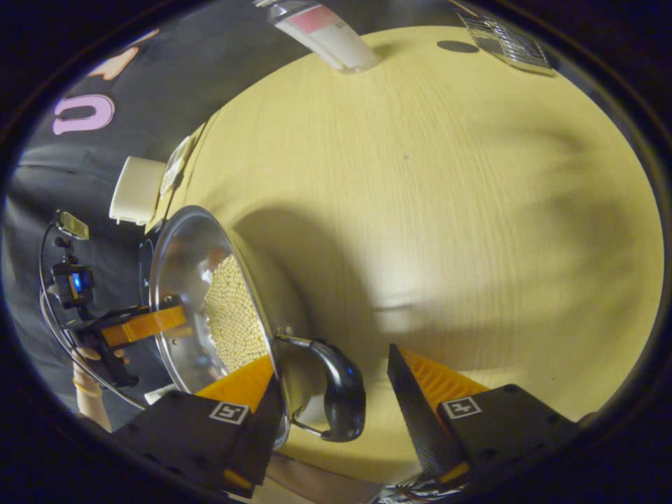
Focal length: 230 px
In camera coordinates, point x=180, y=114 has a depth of 34 centimeters.
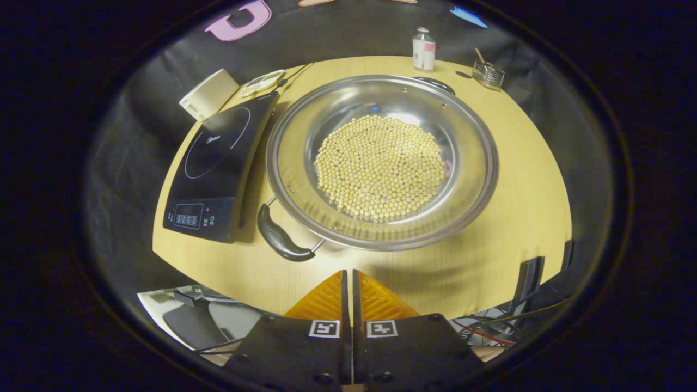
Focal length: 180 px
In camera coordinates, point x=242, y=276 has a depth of 22 centimeters.
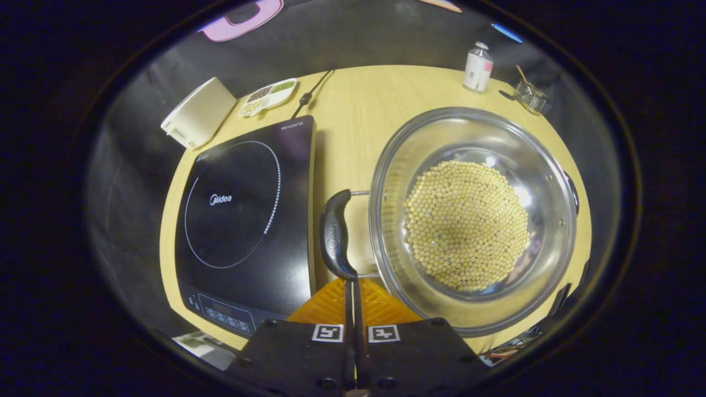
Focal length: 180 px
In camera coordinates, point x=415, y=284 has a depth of 16 centimeters.
